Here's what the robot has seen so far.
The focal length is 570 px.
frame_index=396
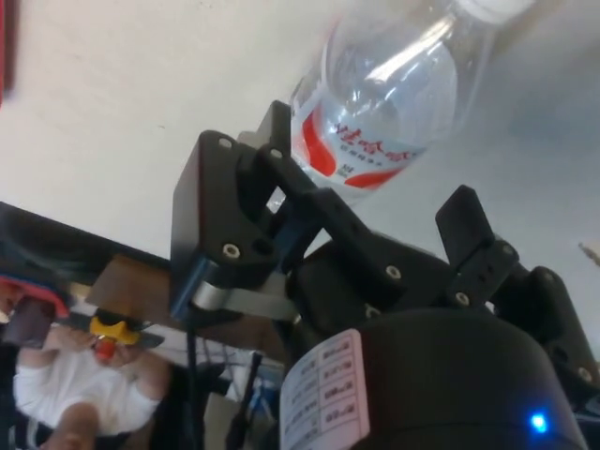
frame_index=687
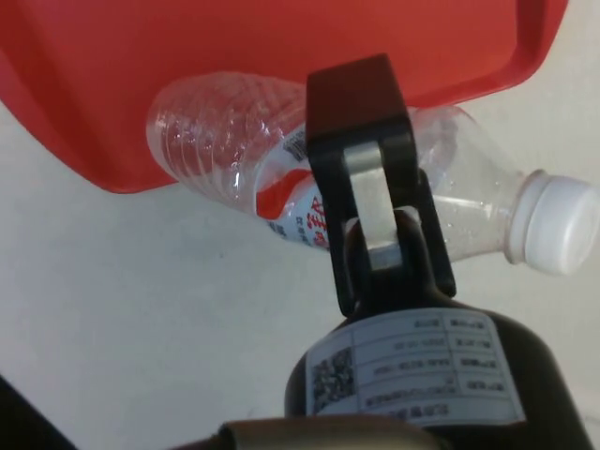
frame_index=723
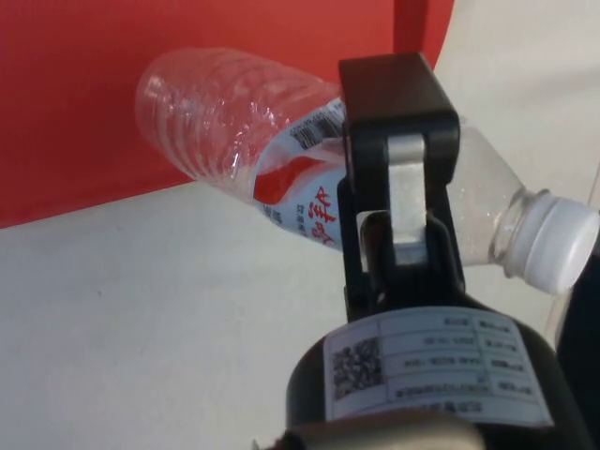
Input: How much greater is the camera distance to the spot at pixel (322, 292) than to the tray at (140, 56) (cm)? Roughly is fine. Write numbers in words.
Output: Twenty centimetres.
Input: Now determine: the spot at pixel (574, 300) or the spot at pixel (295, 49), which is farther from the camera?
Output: The spot at pixel (574, 300).
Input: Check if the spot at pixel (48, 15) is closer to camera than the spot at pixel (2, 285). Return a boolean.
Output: True
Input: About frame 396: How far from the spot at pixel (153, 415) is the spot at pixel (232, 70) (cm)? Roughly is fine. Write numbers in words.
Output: Two hundred ten centimetres.
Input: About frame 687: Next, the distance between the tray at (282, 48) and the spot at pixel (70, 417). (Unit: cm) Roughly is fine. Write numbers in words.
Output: Forty-nine centimetres.
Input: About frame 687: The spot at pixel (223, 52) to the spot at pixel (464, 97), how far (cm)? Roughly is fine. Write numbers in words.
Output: Eighteen centimetres.
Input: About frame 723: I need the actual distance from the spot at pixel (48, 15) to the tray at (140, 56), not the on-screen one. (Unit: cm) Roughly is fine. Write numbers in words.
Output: Six centimetres.
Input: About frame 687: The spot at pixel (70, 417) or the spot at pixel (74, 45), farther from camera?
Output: The spot at pixel (70, 417).
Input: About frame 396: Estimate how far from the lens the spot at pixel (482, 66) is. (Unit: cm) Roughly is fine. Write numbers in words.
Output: Twenty-seven centimetres.
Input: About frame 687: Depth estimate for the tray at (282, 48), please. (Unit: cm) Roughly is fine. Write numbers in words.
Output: Forty-one centimetres.
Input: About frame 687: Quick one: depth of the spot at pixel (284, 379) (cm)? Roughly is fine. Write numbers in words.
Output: Sixty-four centimetres.
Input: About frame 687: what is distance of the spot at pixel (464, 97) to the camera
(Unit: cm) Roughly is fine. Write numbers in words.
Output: Forty-three centimetres.
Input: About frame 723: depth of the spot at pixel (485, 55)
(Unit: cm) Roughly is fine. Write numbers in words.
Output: Forty-eight centimetres.
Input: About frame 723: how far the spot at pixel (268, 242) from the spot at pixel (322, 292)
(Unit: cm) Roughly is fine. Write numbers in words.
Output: Ten centimetres.
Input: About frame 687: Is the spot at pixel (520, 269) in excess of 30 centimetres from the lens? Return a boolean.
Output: True
